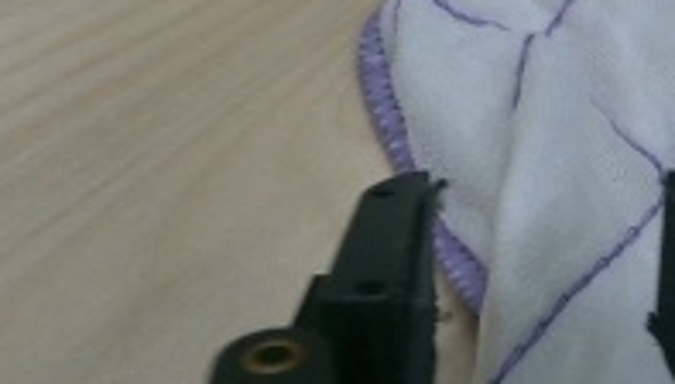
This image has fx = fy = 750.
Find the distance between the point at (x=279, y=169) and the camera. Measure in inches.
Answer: 5.8
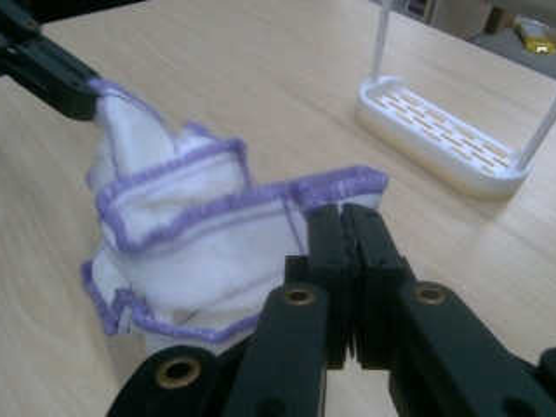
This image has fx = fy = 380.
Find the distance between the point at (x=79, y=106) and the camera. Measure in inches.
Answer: 8.0
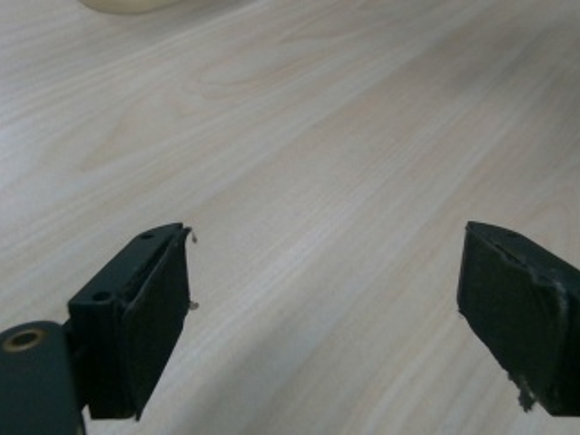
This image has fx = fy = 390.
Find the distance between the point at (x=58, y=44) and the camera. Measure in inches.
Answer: 9.4
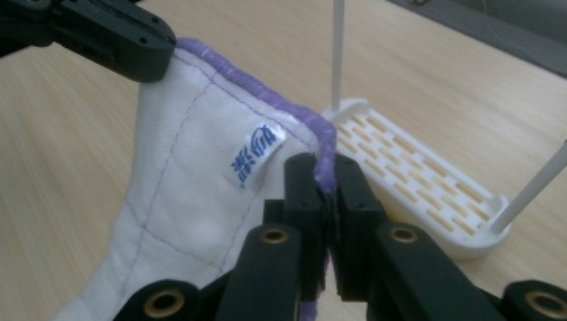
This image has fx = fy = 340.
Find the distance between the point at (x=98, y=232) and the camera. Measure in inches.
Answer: 10.6
